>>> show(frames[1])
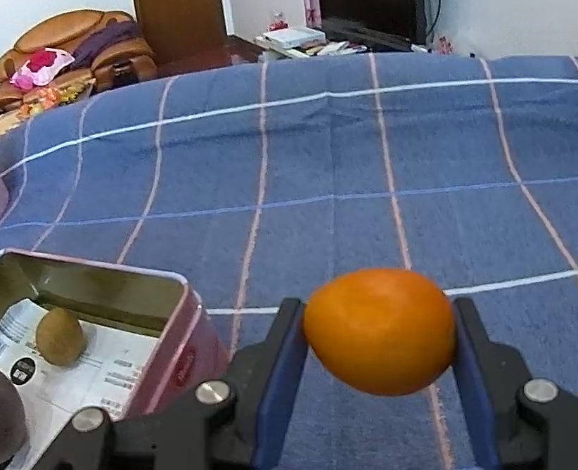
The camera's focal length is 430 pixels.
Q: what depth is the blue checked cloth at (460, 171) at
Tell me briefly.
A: Looks like 277 mm.
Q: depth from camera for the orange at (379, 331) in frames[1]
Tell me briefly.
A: 96 mm from the camera.
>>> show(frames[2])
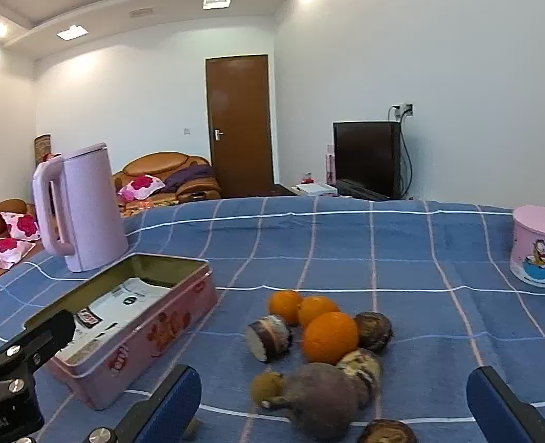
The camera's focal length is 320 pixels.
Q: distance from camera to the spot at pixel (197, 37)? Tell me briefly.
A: It's about 3975 mm away.
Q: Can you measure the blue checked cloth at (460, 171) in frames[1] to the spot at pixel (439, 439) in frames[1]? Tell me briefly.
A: About 192 mm.
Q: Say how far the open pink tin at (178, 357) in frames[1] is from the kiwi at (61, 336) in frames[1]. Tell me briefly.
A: Somewhere around 85 mm.
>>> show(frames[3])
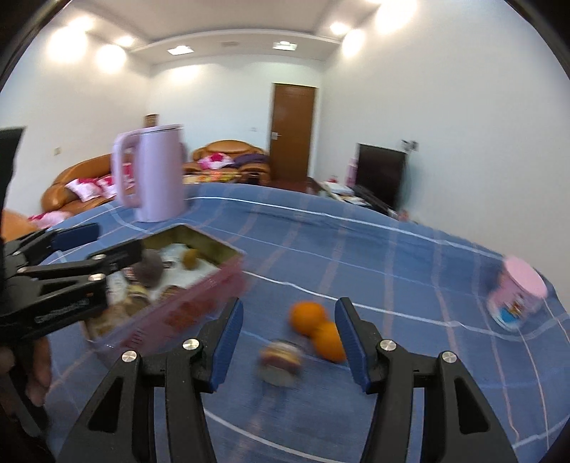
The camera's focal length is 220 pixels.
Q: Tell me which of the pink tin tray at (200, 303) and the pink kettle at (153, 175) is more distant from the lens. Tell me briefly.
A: I think the pink kettle.
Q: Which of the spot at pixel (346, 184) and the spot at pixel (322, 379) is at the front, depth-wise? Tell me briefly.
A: It's the spot at pixel (322, 379).
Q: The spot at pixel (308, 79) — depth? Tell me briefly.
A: It's roughly 3462 mm from the lens.
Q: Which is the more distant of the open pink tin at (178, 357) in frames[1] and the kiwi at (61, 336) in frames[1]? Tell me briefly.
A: My answer is the kiwi.
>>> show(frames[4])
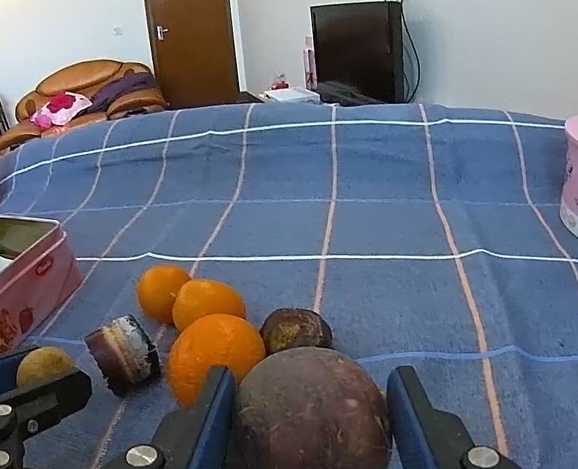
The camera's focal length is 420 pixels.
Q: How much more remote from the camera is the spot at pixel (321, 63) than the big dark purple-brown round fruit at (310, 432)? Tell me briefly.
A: About 1966 mm further away.
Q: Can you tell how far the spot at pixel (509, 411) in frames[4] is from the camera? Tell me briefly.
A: The spot at pixel (509, 411) in frames[4] sits about 154 mm away.
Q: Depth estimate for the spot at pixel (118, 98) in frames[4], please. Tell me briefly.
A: It's 3215 mm away.
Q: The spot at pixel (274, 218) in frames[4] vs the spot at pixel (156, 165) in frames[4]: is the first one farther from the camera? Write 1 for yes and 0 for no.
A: 0
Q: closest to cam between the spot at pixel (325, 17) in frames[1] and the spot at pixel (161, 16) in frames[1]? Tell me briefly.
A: That's the spot at pixel (325, 17) in frames[1].
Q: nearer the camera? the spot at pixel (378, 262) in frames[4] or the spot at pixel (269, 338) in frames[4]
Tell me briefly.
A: The spot at pixel (269, 338) in frames[4], I think.
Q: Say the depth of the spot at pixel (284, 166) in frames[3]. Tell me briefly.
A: I'd estimate 4265 mm.
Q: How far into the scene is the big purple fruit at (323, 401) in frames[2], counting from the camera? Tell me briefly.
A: Somewhere near 160 mm.
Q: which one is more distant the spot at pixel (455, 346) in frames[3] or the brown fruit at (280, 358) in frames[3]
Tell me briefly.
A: The spot at pixel (455, 346) in frames[3] is further away.
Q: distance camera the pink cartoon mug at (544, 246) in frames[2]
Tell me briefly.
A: Somewhere near 285 mm.
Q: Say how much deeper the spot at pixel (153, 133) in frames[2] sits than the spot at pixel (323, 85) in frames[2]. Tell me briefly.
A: by 1387 mm
